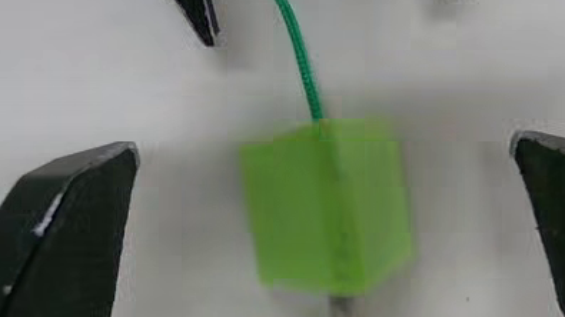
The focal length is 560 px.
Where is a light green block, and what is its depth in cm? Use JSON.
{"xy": [325, 190], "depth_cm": 9.4}
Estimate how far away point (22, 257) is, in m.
0.061
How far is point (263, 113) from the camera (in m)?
0.117
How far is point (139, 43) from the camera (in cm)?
12.0
